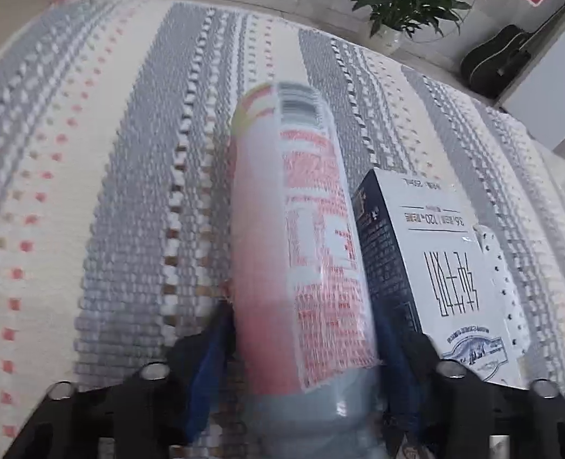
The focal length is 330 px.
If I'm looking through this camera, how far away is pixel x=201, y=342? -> 8.8 cm
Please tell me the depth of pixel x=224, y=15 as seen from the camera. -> 24.7 cm
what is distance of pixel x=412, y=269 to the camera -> 11.6 cm
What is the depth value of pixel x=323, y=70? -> 25.0 cm
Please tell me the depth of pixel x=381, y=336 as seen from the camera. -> 9.3 cm
